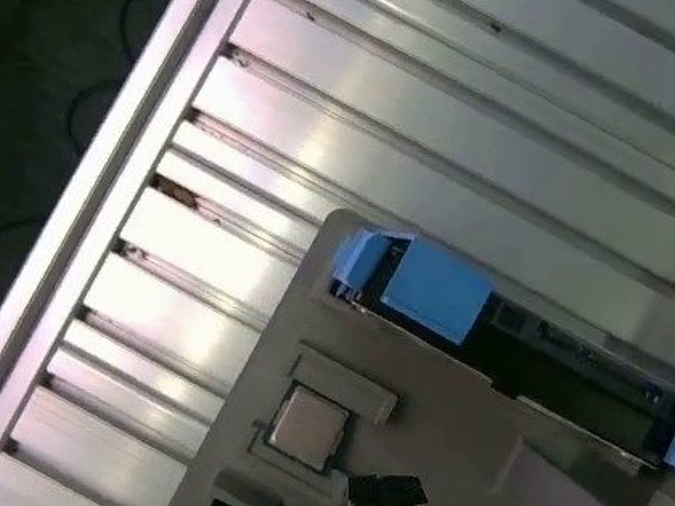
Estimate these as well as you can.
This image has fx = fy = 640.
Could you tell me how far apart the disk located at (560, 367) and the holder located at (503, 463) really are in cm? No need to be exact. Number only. 16
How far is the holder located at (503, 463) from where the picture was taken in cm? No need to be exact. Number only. 32
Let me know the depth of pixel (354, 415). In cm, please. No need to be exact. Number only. 32
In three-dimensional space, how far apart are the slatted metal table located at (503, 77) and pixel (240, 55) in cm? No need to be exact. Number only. 14
